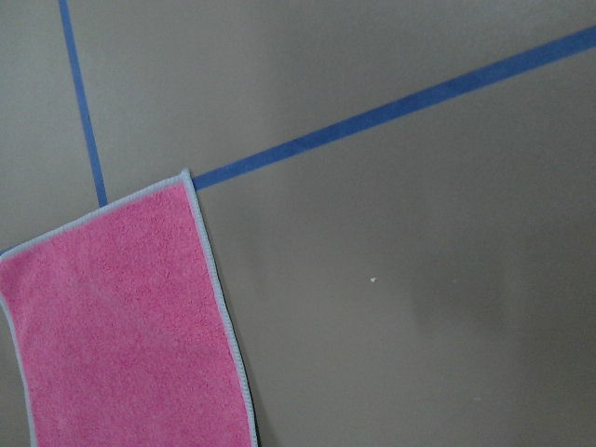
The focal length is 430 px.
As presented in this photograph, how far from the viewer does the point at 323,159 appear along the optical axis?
0.870ft

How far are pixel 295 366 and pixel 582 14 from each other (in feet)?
0.814

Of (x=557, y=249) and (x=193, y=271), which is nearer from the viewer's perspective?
(x=557, y=249)

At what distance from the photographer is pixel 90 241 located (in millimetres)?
351

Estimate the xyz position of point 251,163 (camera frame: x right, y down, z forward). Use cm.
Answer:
(-3.1, -3.9, 28.7)

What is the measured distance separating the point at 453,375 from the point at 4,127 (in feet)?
1.437

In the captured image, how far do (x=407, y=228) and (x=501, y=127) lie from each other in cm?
7.2

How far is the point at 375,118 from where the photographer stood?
25.1 cm

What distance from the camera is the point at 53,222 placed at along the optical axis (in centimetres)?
37.7

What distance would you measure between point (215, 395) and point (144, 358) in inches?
2.71

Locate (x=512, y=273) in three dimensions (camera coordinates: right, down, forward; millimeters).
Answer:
(111, 26, 221)

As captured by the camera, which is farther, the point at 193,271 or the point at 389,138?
the point at 193,271

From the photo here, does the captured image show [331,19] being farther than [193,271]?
No

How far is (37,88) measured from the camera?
1.256 ft

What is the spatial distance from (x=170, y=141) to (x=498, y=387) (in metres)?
0.264

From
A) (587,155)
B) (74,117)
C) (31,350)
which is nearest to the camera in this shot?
(587,155)

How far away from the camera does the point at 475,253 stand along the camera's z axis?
0.751 feet

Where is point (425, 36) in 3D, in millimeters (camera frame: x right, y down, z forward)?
(70, -103, 238)

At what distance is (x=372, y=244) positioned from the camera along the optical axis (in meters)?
0.253

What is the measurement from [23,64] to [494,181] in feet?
1.347

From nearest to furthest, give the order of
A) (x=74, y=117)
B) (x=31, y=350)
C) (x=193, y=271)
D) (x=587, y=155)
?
(x=587, y=155)
(x=193, y=271)
(x=74, y=117)
(x=31, y=350)

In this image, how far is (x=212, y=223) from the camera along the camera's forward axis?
0.994 ft

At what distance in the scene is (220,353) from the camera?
300 mm
